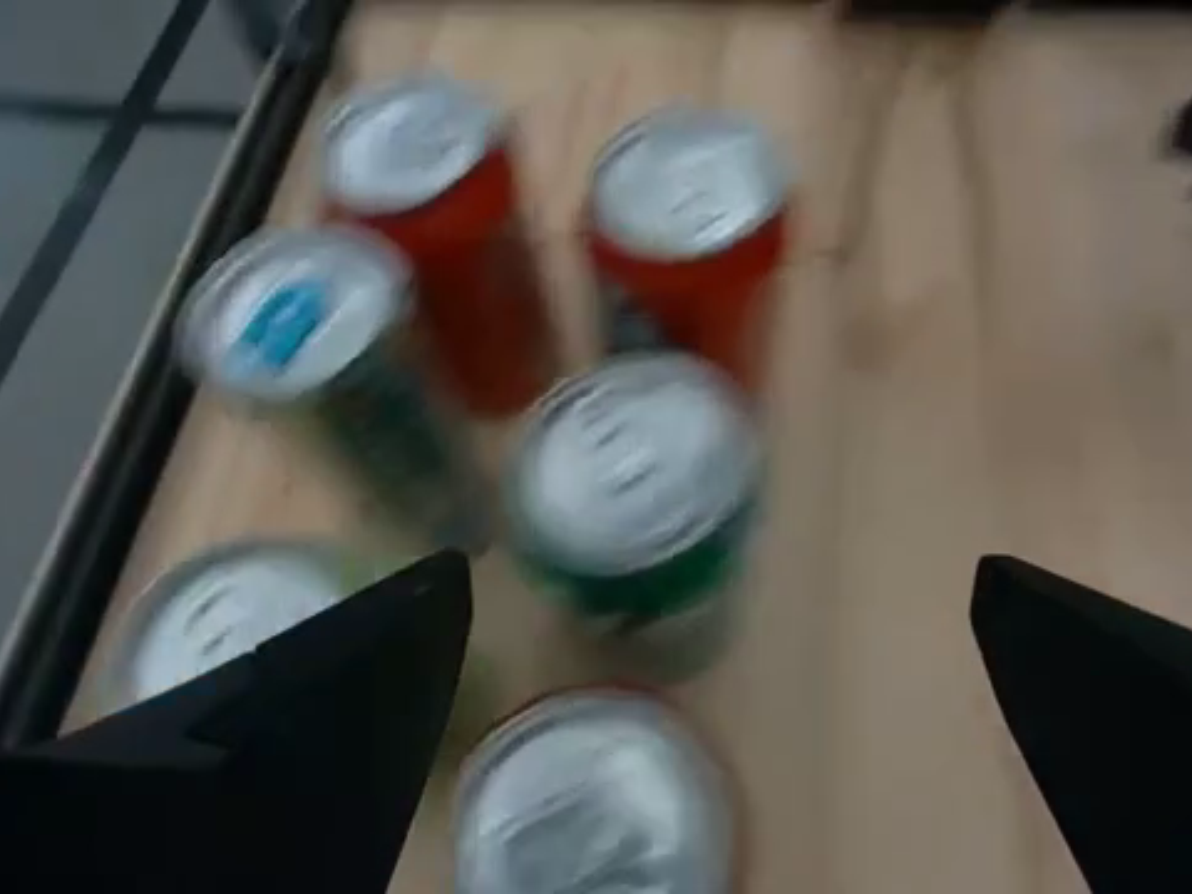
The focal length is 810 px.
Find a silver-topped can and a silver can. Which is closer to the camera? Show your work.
Silver-topped can: pixel (639, 458), depth ≈ 17.9 cm
Silver can: pixel (594, 810), depth ≈ 15.0 cm
Compare the depths: 15.0 < 17.9
Closer: silver can
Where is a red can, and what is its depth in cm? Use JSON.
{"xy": [418, 165], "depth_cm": 22.5}
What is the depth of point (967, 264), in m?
0.407
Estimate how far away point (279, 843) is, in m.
0.062
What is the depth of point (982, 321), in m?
0.392
